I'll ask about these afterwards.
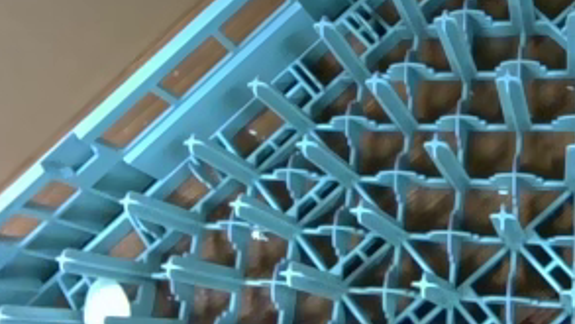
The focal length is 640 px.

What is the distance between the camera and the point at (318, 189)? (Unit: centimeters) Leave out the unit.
43.4
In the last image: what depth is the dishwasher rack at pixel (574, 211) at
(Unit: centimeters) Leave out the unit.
35.4
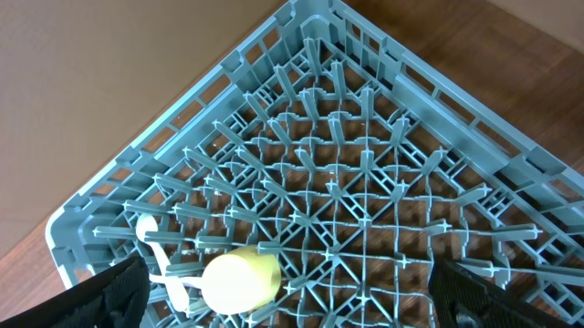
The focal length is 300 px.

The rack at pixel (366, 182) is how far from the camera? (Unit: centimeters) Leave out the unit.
36.9
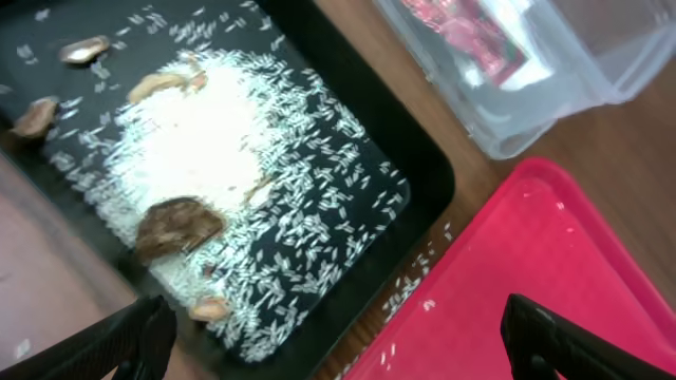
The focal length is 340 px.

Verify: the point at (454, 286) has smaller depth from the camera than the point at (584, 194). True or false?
True
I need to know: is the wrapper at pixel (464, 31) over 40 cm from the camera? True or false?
False
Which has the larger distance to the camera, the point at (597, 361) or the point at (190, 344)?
point at (190, 344)
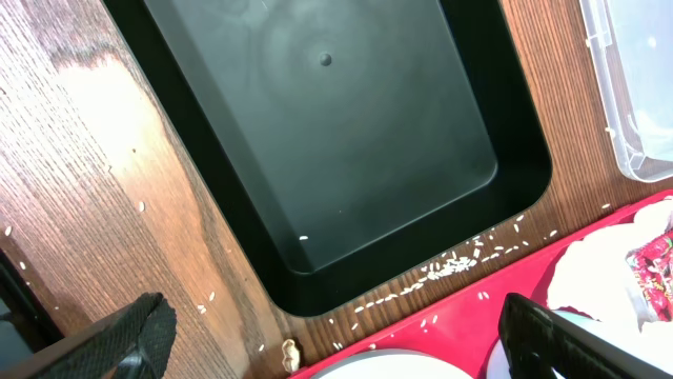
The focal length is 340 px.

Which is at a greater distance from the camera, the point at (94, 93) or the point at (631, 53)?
point at (631, 53)
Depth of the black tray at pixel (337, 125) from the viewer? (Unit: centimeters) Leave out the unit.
22.3
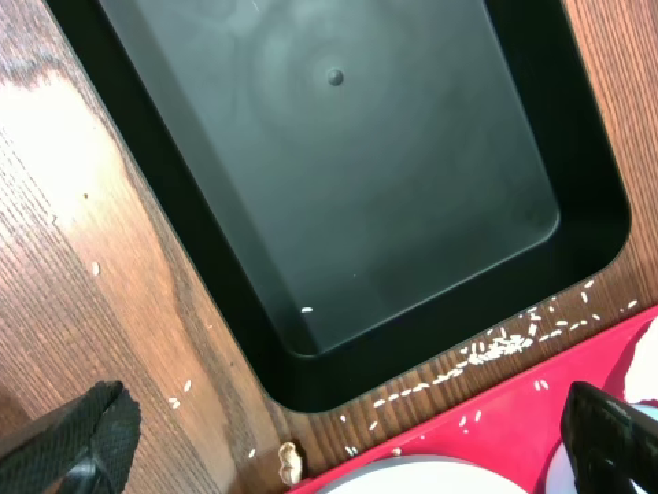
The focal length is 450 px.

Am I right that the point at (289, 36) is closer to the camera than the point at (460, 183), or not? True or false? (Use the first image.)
False
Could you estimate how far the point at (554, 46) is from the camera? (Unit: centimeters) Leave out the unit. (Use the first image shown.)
39.5
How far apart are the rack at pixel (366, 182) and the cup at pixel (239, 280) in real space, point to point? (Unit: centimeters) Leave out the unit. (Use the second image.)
18.8
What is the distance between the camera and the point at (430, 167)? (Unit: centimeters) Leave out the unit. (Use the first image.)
40.8
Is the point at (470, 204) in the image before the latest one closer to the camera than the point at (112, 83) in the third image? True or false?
False
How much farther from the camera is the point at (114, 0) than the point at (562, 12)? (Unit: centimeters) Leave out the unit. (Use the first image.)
10.1
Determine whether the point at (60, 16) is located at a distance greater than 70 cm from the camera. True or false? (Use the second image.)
False
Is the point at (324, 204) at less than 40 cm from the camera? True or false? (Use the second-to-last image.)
True
